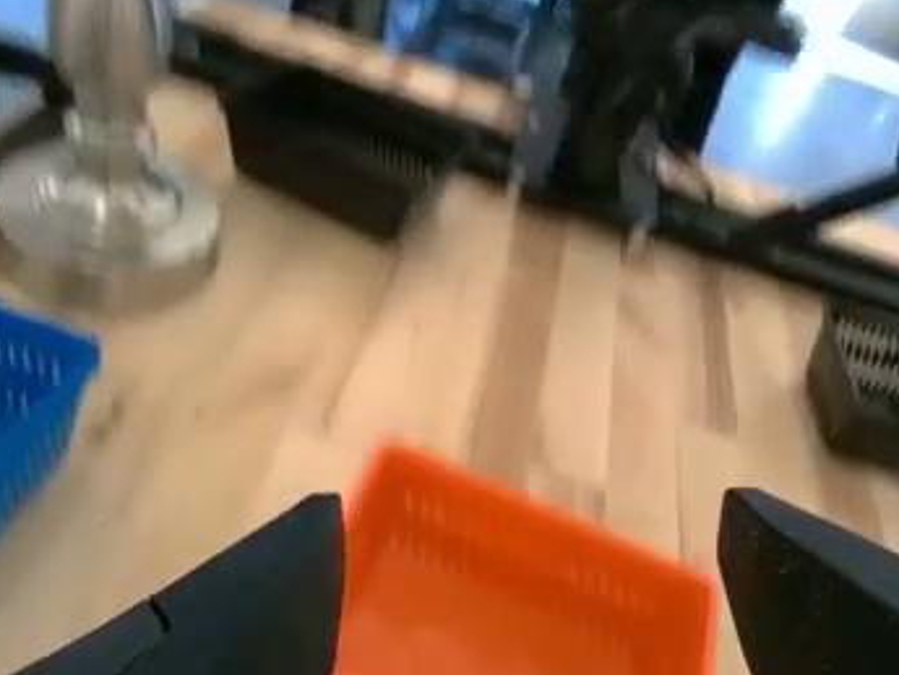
How much more must the gripper move forward for its fingers to be level with the orange basket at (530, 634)? (in cm)
22.6
In the wrist image, what vertical offset does the orange basket have from the end effector's pointing axis? (in cm) Use signs: + is up.
-18.3
